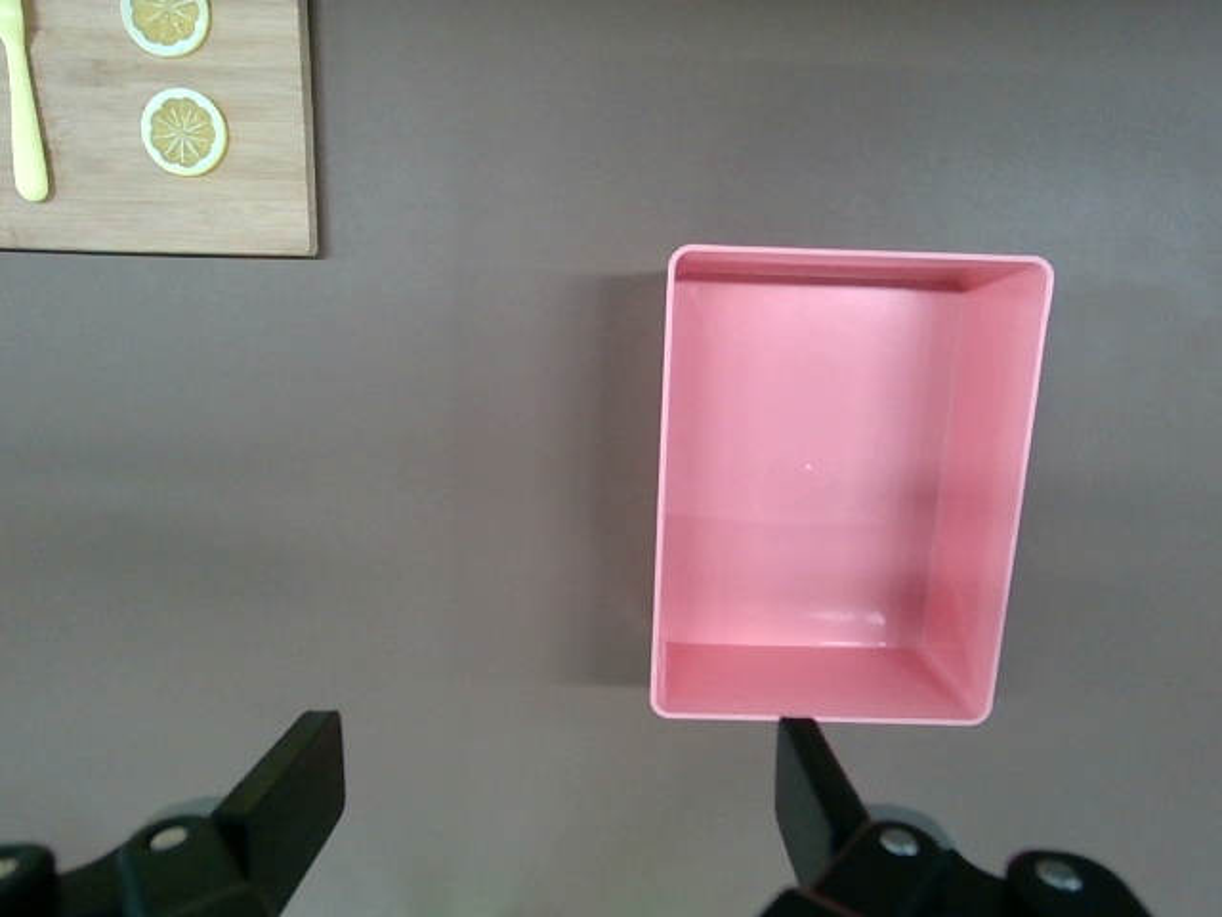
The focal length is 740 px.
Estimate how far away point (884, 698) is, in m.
0.539
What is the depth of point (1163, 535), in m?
0.592
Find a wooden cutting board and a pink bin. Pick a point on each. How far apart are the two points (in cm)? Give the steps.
Wooden cutting board: at (111, 201), depth ≈ 53.4 cm
Pink bin: at (850, 390), depth ≈ 57.0 cm
Difference across the image ≈ 56.6 cm
Depth difference = 57.0 - 53.4 = 3.6 cm
Total distance = √(difference across the image² + depth difference²) = √(56.6² + 3.6²) = 56.7 cm
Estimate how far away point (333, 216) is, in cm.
54.7
